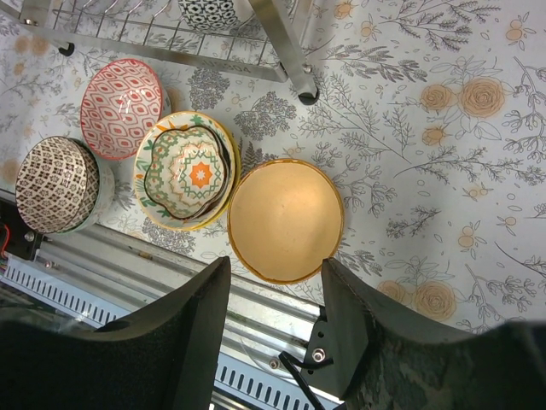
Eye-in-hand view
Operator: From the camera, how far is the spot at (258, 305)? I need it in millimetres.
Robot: Maybe 375 millimetres.
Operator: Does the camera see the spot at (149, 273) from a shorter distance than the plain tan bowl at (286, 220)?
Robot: No
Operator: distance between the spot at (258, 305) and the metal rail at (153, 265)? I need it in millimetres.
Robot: Looks like 146 millimetres.
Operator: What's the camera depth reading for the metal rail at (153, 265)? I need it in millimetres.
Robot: About 420 millimetres from the camera.
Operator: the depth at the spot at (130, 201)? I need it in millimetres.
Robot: Approximately 437 millimetres.
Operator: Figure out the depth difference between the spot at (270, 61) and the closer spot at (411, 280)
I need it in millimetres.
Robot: The gap is 59 millimetres.
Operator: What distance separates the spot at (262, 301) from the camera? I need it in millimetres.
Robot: Its depth is about 374 millimetres.
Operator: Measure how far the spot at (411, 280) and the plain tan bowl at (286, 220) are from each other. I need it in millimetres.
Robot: About 140 millimetres.
